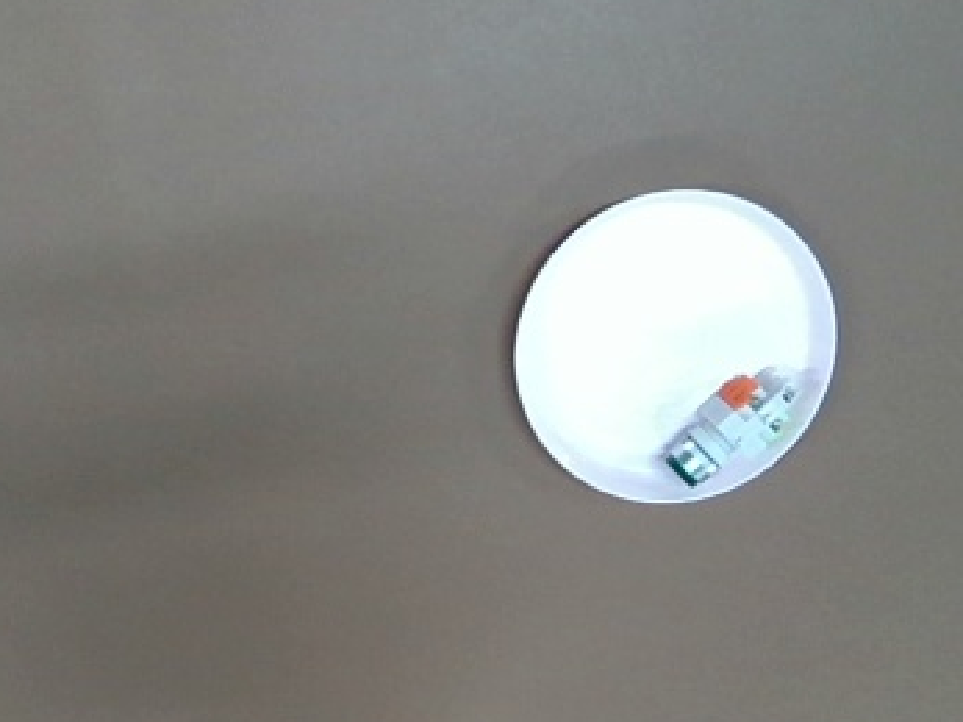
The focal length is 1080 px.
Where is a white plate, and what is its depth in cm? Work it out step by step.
Pixel: (684, 290)
Edge pixels: (559, 463), (791, 231)
Size in the image = √((791 − 559)² + (463 − 231)²) = 328 px
Real size ≈ 18.5 cm
Depth = focal length × real size / size in the image = 1080 × 18.5 / 328 = 60.9 cm
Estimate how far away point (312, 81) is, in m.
0.59
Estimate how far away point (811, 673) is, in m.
0.69
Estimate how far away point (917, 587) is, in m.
0.67
